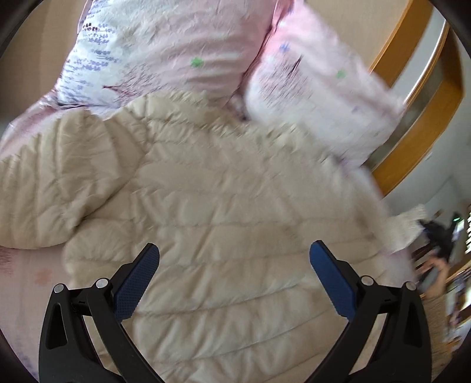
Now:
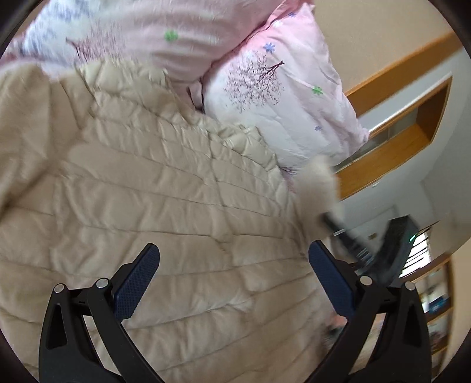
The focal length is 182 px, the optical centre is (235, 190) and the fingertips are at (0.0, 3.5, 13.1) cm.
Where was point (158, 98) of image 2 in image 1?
[205, 117]
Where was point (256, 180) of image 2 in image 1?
[312, 171]
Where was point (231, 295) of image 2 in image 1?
[302, 274]
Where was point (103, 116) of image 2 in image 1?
[161, 139]
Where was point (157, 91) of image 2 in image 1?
[202, 111]
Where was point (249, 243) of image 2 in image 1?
[315, 226]
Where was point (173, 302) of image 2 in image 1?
[247, 282]
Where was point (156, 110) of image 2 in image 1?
[207, 126]
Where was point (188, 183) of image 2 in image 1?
[250, 181]
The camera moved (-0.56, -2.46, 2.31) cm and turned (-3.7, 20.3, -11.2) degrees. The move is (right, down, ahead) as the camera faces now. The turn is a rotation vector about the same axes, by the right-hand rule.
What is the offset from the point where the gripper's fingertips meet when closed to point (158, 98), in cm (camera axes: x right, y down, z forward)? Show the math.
Match in image 1: (205, 117)
Lens distortion: too large to triangulate
Depth ≈ 21.9 cm
Right of the camera ≈ -10.9 cm
Down from the camera ≈ -13.1 cm
From the fingertips = (right, down, depth) - fingertips = (-10.9, -13.1, 21.9) - (0.0, 3.5, 13.1) = (-10.9, -16.6, 8.8) cm
Between the fingers? no
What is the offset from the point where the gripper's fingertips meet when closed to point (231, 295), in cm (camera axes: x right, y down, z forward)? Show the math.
Match in image 1: (302, 274)
Lens distortion: significant, but it mostly cancels in the depth
Without the rotation = (302, 274) rotated by (3.7, -20.3, 11.2) degrees = (219, 261)
Shift in y = 261 - 295 = -34 px
Pixels from centre = 261 - 190 = 71 px
Depth = (focal length · move down - pixels from centre · move ahead) / shift = (182 · (-2.46) - 71 · 2.31) / (-34) = (-447.72 - 164.01) / (-34) = -611.73 / (-34) = 18.0 cm
Right of the camera ≈ -0.4 cm
Down from the camera ≈ 11.8 cm
From the fingertips = (right, down, depth) - fingertips = (-0.4, 11.8, 18.0) - (0.0, 3.5, 13.1) = (-0.4, 8.3, 4.9) cm
Between the fingers? no
